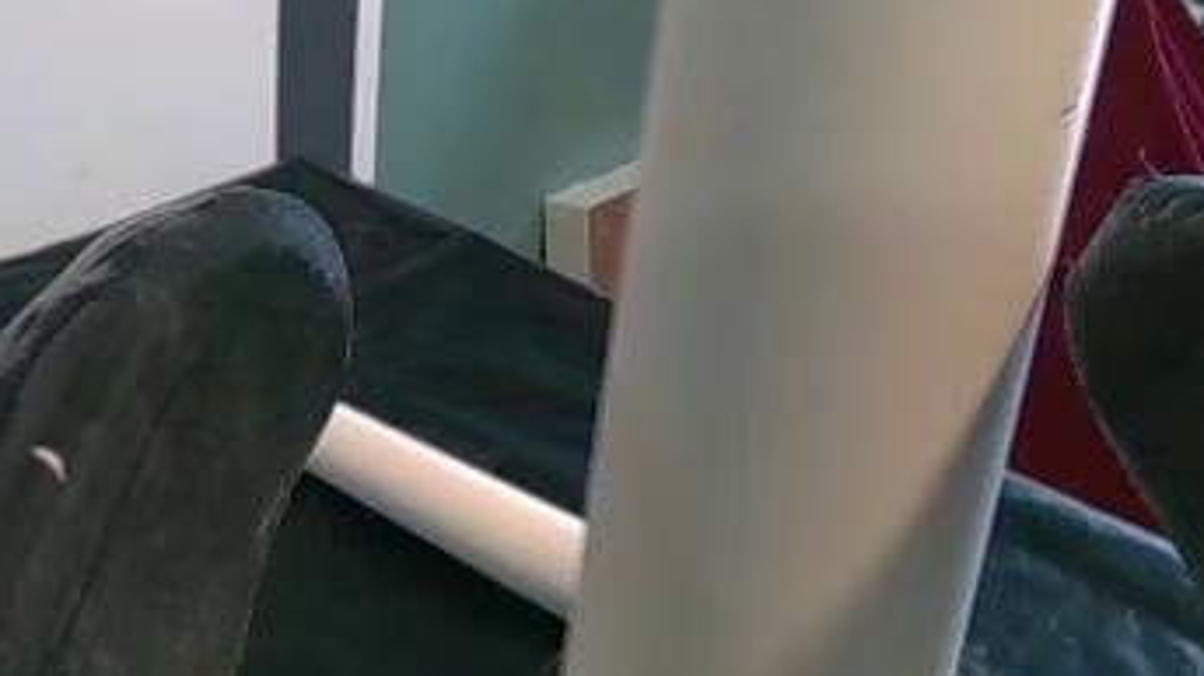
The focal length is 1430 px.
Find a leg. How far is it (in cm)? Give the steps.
Position in the image: (862, 225)
Opposite edges: (643, 152), (1058, 217)
Span in the image = sqrt((1058 - 643)^2 + (217 - 152)^2) = 420 px
True span: about 2.7 cm
Depth = focal length * true span / span in the image = 1430 * 2.7 / 420 = 9.2 cm
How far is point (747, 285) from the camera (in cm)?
9.1
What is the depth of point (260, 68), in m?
0.93
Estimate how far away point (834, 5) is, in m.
0.09
